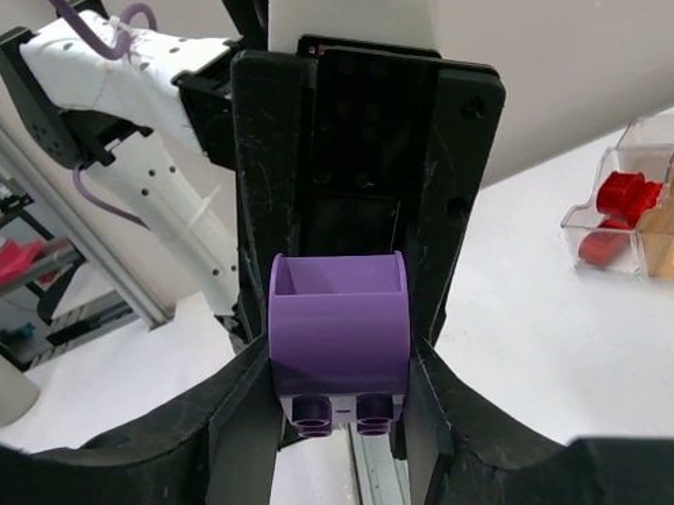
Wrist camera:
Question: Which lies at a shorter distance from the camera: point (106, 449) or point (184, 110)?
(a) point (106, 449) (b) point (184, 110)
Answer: a

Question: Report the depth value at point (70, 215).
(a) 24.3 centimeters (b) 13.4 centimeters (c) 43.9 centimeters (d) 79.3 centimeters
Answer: d

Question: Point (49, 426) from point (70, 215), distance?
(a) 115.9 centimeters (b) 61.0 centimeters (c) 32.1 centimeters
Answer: c

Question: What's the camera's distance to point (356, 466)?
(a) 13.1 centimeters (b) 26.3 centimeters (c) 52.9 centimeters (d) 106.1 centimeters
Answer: c

